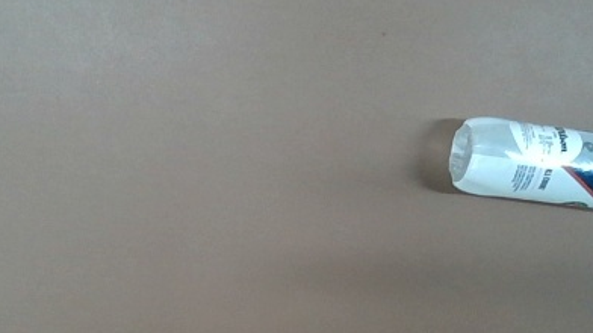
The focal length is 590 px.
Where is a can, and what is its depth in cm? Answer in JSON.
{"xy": [504, 158], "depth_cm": 54.4}
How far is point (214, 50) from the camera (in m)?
0.586
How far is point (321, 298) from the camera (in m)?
0.643
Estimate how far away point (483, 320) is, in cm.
65.1
